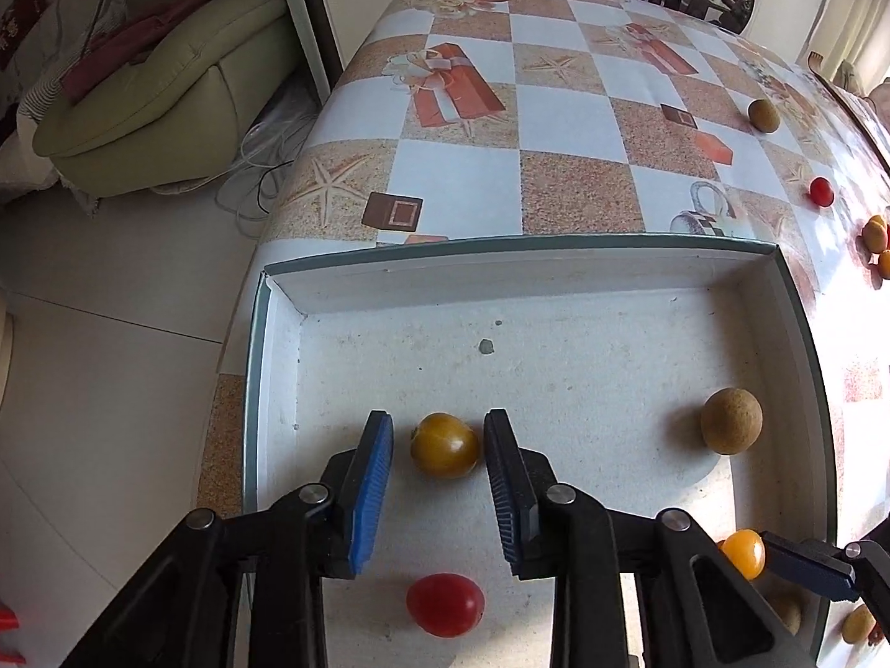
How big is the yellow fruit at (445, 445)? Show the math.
Actual span ≈ 1.9 cm
Edge pixels: (431, 475), (459, 419)
Apparent span = √((459 - 431)² + (475 - 419)²) = 63 px
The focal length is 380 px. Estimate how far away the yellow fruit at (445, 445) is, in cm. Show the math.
Distance from the camera = focal length · actual span / apparent span = 380 · 1.9 / 63 = 11.5 cm
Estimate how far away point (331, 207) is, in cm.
17.3
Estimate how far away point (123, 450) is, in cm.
70.5
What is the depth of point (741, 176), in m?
0.17
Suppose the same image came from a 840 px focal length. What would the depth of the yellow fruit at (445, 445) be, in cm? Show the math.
Distance from the camera = focal length · actual span / apparent span = 840 · 1.9 / 63 = 25.3 cm
